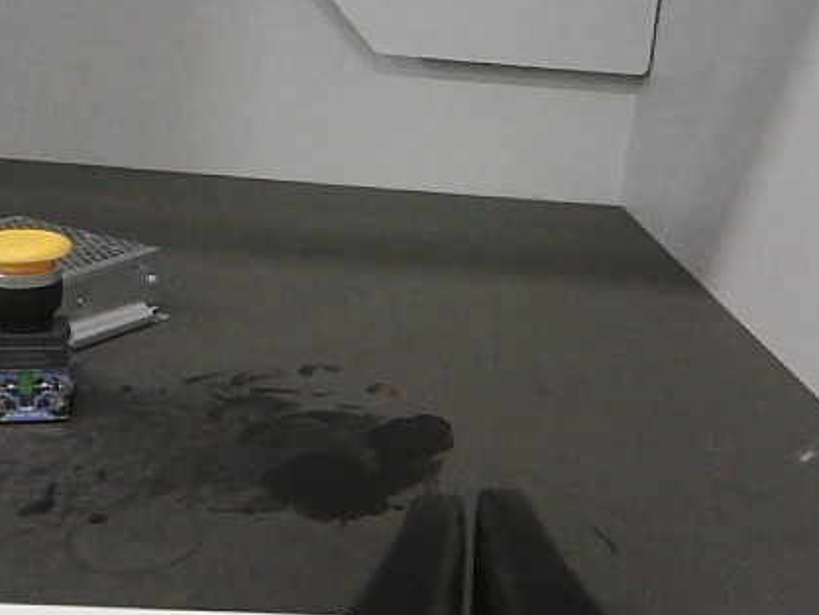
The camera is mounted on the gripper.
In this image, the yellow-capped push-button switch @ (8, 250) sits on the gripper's left.
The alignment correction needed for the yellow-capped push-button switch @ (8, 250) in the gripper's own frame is 18.0 centimeters left and 4.3 centimeters down.
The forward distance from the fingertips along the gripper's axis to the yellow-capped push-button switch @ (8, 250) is 27.4 centimeters.
